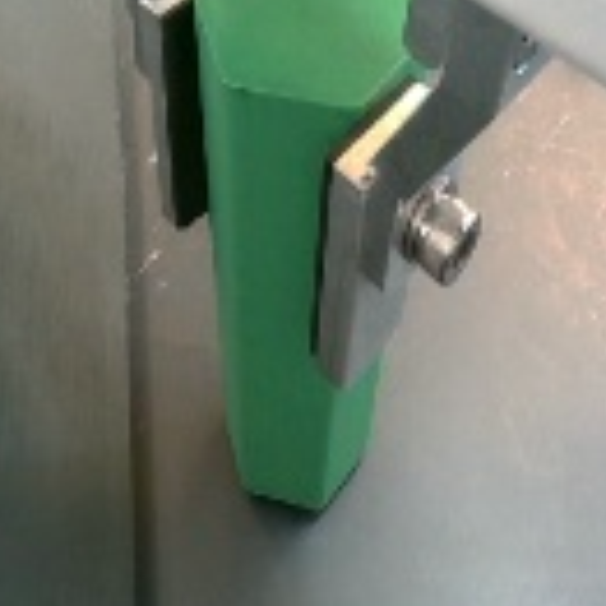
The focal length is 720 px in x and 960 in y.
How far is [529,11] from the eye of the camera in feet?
0.245

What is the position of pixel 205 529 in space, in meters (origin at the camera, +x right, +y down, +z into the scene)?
(-0.026, 0.046, 0.191)

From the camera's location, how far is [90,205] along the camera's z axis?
21.7 centimetres

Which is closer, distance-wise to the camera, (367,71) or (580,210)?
(367,71)

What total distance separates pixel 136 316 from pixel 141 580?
6.5cm

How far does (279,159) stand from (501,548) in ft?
0.356

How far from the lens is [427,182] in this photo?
4.70 inches

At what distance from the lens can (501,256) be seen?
0.241 m

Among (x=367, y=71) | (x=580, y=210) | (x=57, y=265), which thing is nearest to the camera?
(x=367, y=71)

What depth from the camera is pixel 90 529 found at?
169 mm

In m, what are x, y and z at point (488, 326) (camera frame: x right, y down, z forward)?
(0.056, 0.006, 0.227)

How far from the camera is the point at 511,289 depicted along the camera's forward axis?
0.770 feet

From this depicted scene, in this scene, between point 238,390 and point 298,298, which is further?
point 238,390

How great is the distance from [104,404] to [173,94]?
7.1 centimetres

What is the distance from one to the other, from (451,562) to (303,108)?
0.354 feet

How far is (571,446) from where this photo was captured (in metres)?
0.209

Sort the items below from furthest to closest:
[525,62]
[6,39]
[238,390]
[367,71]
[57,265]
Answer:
[6,39] → [57,265] → [238,390] → [367,71] → [525,62]

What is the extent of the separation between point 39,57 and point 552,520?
0.184 metres

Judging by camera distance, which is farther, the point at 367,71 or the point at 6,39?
the point at 6,39

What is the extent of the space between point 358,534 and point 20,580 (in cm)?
8.8

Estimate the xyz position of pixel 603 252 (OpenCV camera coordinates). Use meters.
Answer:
(0.097, -0.012, 0.244)

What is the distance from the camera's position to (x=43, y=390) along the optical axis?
0.175 m

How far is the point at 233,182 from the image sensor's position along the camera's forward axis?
13.6cm
